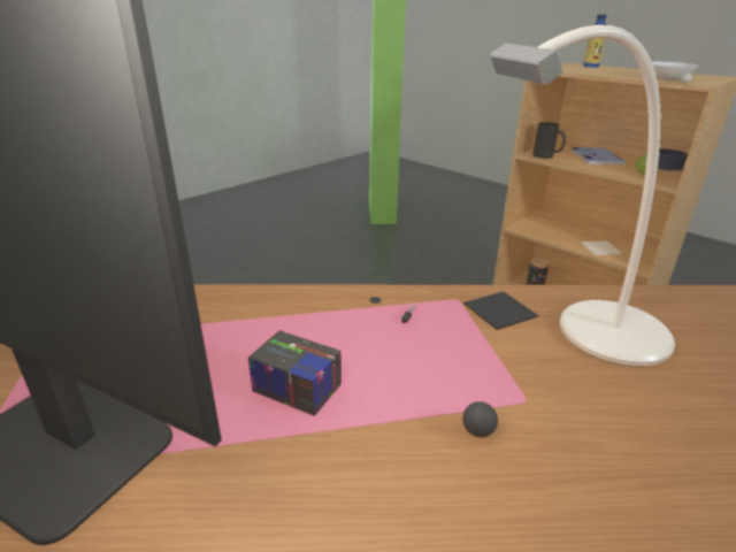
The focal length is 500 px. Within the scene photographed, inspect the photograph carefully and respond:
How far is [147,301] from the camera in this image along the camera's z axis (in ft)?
1.160

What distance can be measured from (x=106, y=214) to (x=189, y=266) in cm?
6.7

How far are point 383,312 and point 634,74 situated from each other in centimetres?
128.5

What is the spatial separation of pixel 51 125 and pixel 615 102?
1.897 meters

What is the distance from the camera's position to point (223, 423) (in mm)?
622

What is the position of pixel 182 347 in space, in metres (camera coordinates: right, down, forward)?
(-0.134, 0.052, 0.358)

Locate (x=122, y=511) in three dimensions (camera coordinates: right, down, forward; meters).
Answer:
(-0.255, 0.244, 0.515)

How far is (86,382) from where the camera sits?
1.503 feet

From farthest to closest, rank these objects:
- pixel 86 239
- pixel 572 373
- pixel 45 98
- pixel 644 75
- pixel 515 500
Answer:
1. pixel 572 373
2. pixel 644 75
3. pixel 515 500
4. pixel 86 239
5. pixel 45 98

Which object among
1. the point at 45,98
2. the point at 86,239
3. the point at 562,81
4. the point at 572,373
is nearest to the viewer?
the point at 45,98

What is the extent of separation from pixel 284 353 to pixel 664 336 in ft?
1.909

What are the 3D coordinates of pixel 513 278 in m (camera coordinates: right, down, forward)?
(0.631, 0.012, 2.148)

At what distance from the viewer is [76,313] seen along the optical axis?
410 mm

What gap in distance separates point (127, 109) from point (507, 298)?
73.6cm

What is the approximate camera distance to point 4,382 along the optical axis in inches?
26.97

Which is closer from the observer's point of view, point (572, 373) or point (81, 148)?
point (81, 148)

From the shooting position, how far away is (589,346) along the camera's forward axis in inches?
29.48

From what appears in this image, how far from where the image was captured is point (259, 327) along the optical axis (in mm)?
808

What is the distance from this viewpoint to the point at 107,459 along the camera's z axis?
0.559 meters

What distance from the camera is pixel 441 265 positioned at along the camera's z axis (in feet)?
9.536

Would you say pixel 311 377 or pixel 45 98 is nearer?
pixel 45 98

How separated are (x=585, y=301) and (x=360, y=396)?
17.55 inches

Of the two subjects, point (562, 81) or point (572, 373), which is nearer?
point (572, 373)
